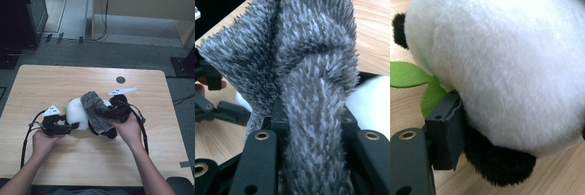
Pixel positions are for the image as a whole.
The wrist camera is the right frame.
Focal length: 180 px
**Camera distance of the spot at pixel x=579, y=69 in cm?**
7.3 cm

**Camera distance of the spot at pixel x=512, y=139 in cm?**
7.8 cm

**Camera distance of the spot at pixel x=575, y=171 in cm?**
14.7 cm

**Camera distance of the spot at pixel x=517, y=139 in cm?**
7.7 cm

**Camera distance of the spot at pixel x=392, y=55 in cm?**
18.4 cm

